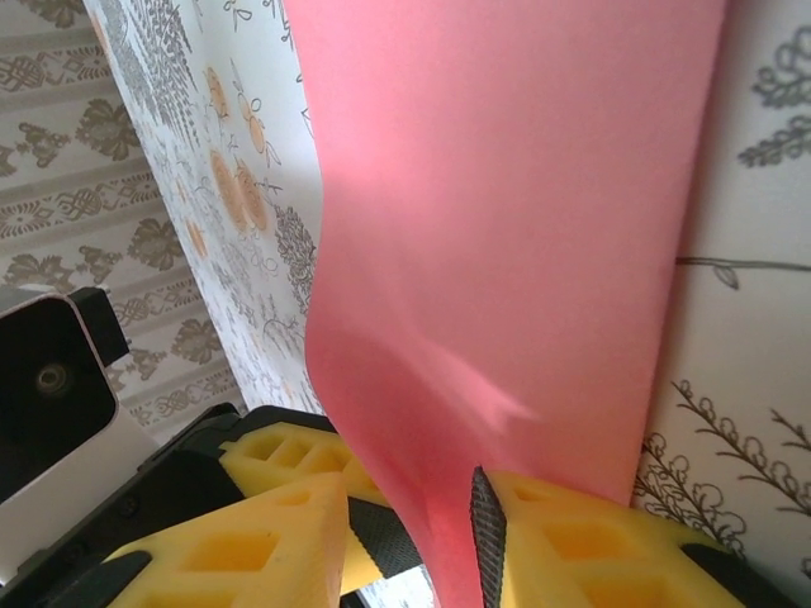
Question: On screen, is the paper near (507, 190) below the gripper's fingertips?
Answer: No.

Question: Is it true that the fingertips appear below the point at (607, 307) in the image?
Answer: Yes.

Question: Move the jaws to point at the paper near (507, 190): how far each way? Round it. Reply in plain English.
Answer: About 0 in right and 2 in up.

